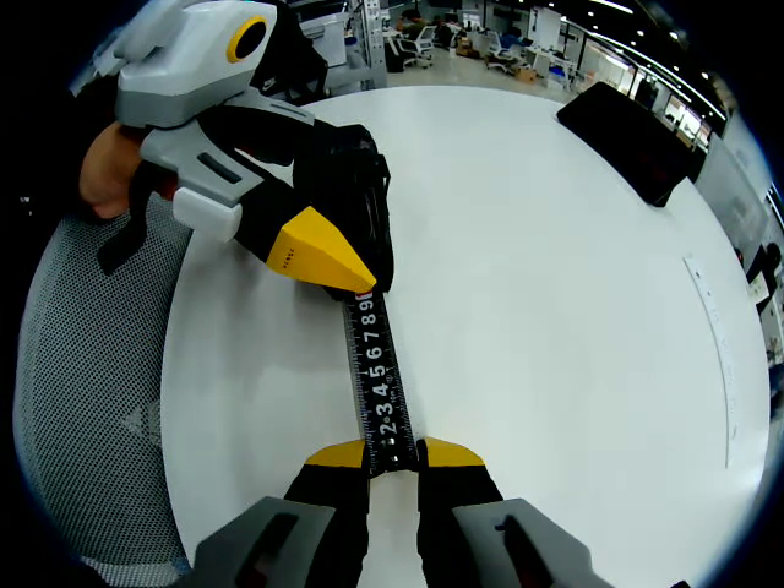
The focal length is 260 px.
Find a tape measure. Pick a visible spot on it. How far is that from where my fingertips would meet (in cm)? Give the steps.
Where the fingertips would meet: pixel (403, 428), depth ≈ 12.5 cm
Tape measure: pixel (380, 395), depth ≈ 11.2 cm
Ahead = object depth - fingertip depth = 11.2 - 12.5 = -1.3 cm
Right of the fingertips ≈ -1.1 cm
Down from the fingertips ≈ -2.4 cm
Total distance = √(ahead² + right² + down²) = √((-1.3)² + (-1.1)² + (-2.4)²) = 2.9 cm
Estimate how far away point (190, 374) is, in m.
0.15
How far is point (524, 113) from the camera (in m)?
0.29
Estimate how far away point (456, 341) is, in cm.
15.0
